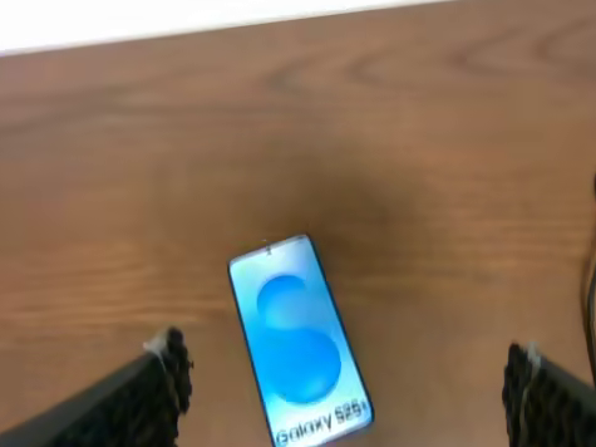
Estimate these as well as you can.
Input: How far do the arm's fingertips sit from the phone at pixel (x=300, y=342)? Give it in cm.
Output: ~22.4cm.
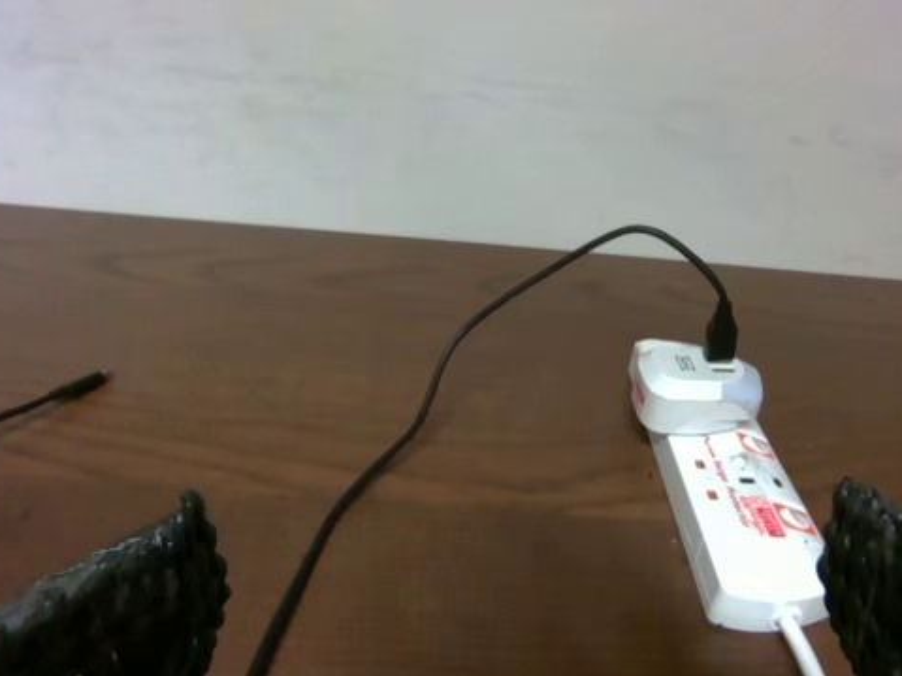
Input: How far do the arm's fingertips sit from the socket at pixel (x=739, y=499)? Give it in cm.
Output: ~24.2cm.
